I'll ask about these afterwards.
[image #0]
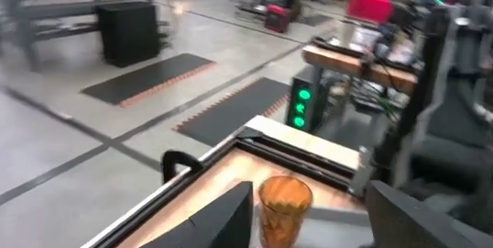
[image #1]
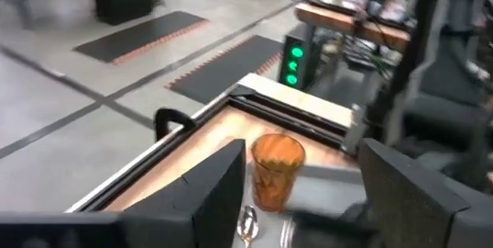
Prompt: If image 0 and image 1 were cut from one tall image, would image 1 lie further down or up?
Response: Down

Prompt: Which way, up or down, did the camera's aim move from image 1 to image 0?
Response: Up

